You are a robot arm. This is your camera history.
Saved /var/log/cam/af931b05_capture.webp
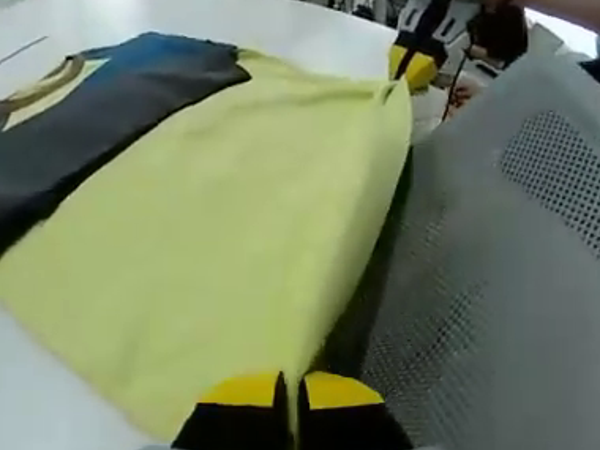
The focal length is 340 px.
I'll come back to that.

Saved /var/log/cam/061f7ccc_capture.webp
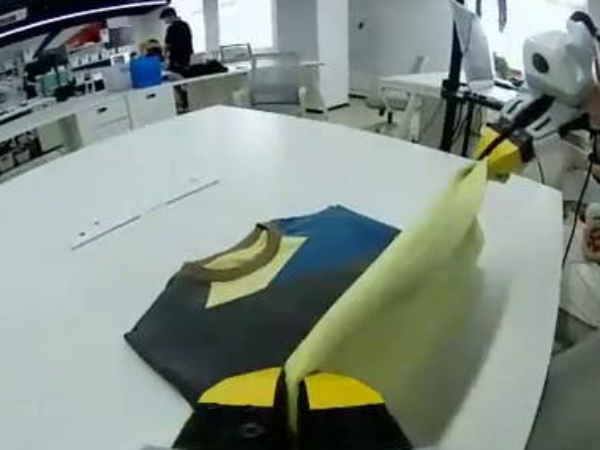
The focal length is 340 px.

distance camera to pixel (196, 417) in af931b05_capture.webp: 0.075 m
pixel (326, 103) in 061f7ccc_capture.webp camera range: 4.316 m
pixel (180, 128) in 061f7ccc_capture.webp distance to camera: 0.944 m
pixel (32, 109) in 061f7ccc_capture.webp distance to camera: 3.225 m
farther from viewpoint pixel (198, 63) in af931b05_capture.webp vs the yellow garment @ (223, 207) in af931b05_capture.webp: pixel (198, 63) in af931b05_capture.webp
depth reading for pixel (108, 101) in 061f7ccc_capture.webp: 1.946 m
